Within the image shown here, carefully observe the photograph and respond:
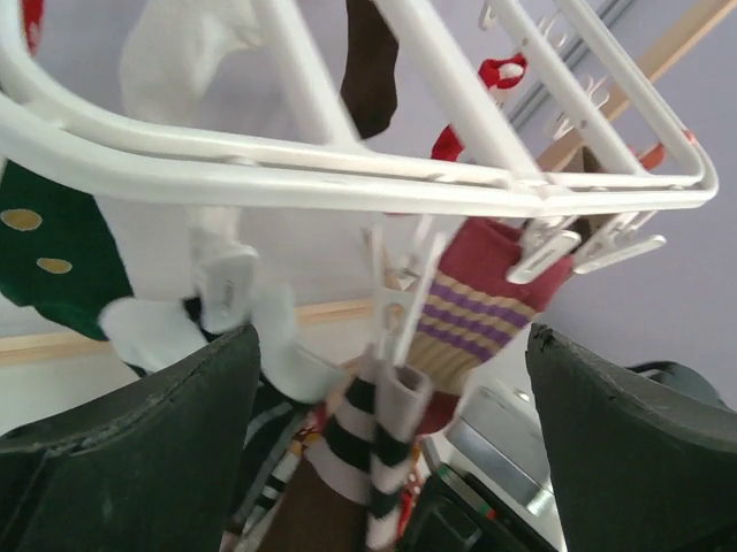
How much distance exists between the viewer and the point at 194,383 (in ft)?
0.336

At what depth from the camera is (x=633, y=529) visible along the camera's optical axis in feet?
0.259

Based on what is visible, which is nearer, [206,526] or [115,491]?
[115,491]

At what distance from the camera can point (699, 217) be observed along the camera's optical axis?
71.2cm

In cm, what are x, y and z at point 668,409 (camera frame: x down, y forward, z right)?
(2.2, 7.9, 5.0)

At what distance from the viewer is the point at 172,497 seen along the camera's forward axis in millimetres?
93

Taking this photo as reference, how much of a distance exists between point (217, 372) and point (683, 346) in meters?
0.825

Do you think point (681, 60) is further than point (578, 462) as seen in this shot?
Yes

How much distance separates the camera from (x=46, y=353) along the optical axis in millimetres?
514

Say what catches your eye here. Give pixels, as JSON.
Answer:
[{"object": "hanger", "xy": [252, 173]}, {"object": "brown striped sock", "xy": [349, 460]}]

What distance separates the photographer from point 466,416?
0.170 meters

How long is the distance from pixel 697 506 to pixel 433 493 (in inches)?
6.19

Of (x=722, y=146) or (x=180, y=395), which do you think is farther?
(x=722, y=146)

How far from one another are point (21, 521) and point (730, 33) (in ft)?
2.954

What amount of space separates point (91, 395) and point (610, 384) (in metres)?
0.541

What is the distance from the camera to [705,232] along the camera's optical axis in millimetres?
708

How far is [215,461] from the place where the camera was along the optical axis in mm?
113

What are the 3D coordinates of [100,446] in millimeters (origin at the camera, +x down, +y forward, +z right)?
(24, 71, -37)
